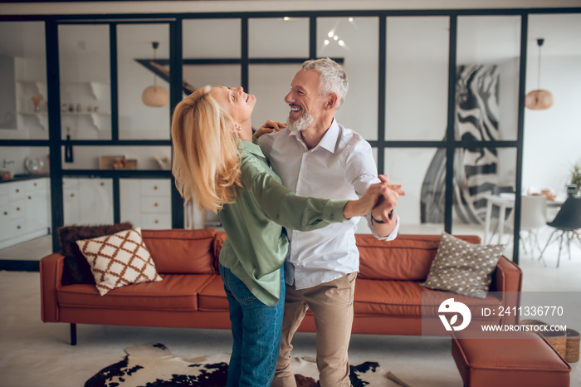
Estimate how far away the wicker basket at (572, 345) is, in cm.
265.0
